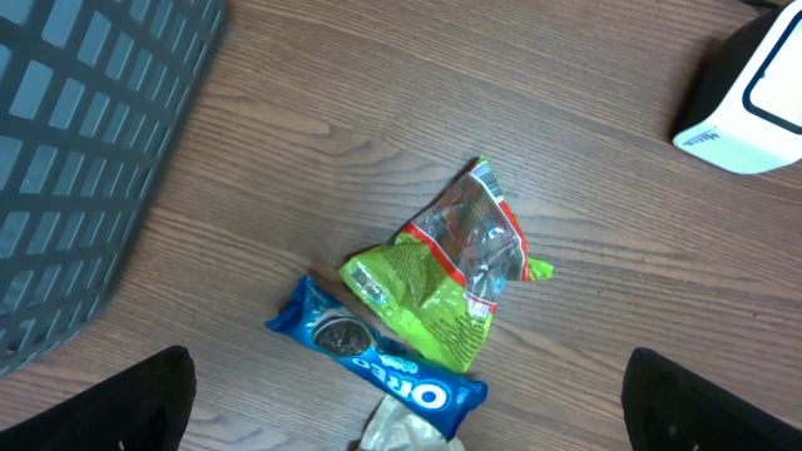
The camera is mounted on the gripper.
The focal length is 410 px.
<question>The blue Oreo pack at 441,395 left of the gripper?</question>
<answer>No</answer>
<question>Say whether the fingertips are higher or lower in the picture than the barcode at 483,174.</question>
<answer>Lower</answer>
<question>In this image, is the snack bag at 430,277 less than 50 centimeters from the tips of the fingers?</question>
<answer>Yes</answer>
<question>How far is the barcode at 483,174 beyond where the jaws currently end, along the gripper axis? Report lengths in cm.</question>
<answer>Roughly 26.9 centimeters</answer>
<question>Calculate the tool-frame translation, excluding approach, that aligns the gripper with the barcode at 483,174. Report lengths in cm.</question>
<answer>Right 7.0 centimeters, down 4.4 centimeters</answer>
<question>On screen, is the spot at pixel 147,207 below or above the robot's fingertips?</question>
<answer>Above</answer>
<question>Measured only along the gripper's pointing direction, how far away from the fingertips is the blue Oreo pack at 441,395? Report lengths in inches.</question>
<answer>Roughly 6.9 inches</answer>
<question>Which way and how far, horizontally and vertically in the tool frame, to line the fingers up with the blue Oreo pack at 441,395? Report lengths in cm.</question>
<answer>Right 3.3 centimeters, down 20.6 centimeters</answer>
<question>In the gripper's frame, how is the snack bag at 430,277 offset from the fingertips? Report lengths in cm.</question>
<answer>Right 2.4 centimeters, down 11.9 centimeters, forward 22.1 centimeters</answer>
